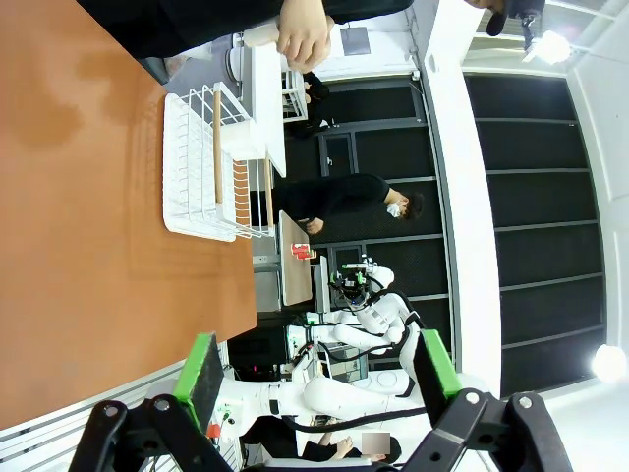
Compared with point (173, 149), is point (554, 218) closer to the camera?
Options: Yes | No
No
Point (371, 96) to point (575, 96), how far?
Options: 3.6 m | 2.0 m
3.6 m
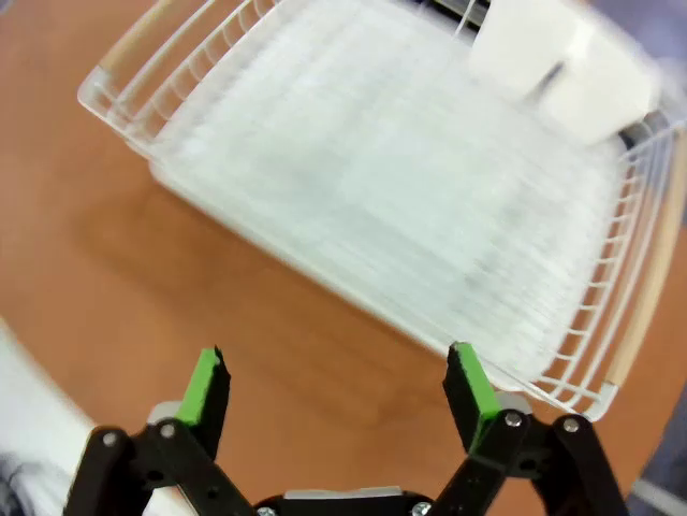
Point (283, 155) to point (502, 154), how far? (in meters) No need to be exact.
0.2 m
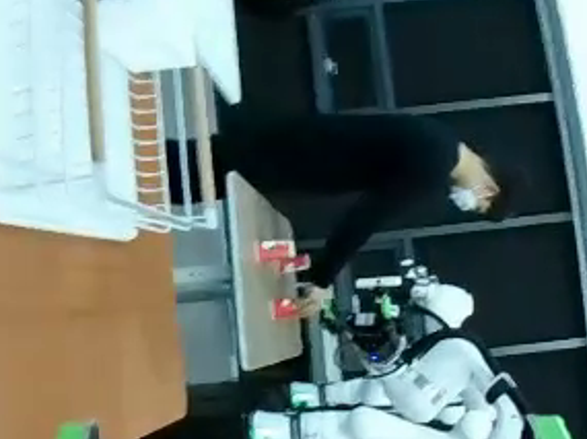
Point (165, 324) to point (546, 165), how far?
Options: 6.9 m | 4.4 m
4.4 m
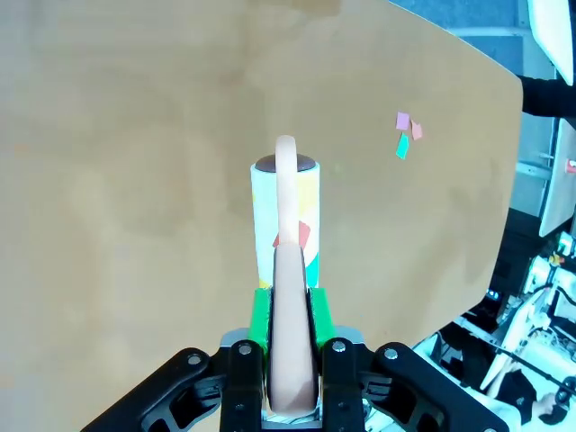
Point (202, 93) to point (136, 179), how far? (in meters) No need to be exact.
0.1 m
